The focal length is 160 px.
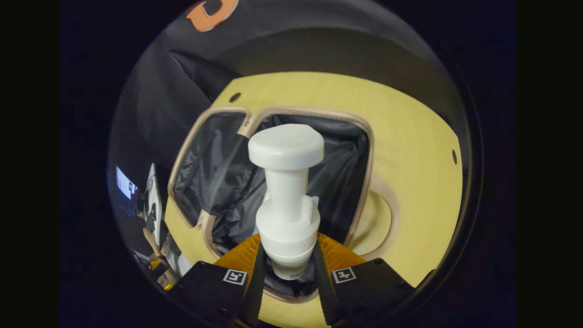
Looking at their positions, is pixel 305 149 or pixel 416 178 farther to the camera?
pixel 416 178

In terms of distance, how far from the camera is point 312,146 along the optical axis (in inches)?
2.62

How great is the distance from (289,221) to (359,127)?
21.6cm

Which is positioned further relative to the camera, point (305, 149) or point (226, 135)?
point (226, 135)

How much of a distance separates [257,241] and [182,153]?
15.85 inches

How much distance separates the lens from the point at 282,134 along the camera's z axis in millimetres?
78

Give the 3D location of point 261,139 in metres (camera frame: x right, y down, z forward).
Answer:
(-0.014, -0.013, 0.072)

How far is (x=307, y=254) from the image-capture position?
0.323ft

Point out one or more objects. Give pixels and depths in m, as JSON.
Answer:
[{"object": "pump bottle", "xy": [287, 200], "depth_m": 0.078}]

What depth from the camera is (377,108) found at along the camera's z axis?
34.7 centimetres

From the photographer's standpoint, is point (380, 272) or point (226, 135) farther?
point (226, 135)

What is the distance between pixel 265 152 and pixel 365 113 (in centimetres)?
37.6

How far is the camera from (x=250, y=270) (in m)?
0.074

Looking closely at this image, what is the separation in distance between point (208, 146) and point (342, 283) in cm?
39.3

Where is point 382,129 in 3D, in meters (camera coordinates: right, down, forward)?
(0.216, -0.098, 0.322)

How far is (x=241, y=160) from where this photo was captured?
296mm

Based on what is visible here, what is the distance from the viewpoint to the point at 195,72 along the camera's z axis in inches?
15.15

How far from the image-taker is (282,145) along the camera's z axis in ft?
0.217
